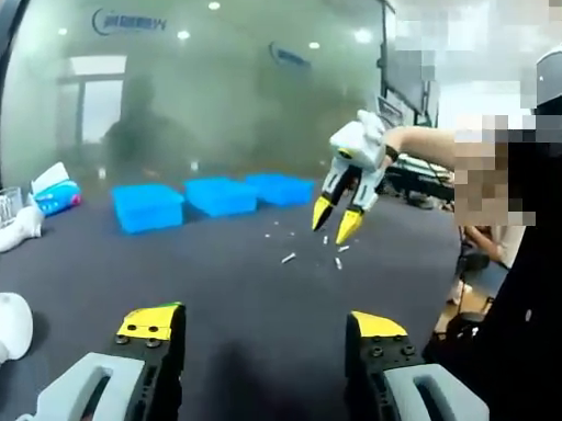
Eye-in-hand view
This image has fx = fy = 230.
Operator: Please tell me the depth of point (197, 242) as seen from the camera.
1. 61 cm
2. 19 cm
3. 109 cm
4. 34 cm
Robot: 4
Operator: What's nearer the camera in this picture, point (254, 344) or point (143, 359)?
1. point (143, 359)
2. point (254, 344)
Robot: 1
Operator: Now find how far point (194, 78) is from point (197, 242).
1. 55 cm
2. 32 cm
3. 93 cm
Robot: 1
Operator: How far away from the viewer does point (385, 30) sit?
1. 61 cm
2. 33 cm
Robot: 1
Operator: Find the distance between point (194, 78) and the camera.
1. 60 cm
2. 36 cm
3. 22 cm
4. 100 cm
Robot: 1
